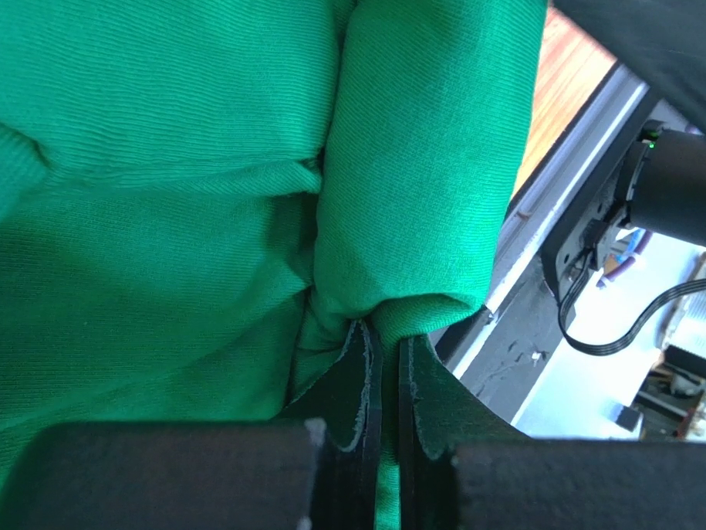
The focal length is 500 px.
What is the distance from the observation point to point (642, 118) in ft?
0.941

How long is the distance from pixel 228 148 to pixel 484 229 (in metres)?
0.062

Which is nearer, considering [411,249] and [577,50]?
[411,249]

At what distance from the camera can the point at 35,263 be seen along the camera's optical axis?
94 mm

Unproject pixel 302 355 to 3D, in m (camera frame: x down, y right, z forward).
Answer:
(0.027, -0.015, 0.150)

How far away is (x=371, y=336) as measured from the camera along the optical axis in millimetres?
125

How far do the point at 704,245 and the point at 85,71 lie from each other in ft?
1.033

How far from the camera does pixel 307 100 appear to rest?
0.119m

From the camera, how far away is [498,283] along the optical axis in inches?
9.71

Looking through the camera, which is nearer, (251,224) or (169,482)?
(169,482)

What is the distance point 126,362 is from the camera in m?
0.110

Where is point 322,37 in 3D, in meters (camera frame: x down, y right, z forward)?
(-0.053, -0.007, 0.118)

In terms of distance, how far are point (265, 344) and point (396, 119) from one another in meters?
0.071

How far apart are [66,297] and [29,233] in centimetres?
1.5

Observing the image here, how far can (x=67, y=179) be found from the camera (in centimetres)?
8.9

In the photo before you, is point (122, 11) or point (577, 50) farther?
point (577, 50)

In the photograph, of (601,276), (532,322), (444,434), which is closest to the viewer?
(444,434)

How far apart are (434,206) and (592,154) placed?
0.198 metres

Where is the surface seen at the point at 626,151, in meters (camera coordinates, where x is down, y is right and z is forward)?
(-0.067, 0.162, 0.281)

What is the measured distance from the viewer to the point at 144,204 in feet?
0.337

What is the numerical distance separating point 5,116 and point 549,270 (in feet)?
0.830

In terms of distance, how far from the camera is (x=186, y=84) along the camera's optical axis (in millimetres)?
96

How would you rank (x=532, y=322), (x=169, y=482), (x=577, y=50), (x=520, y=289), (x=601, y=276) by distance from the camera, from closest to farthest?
(x=169, y=482) < (x=577, y=50) < (x=520, y=289) < (x=532, y=322) < (x=601, y=276)
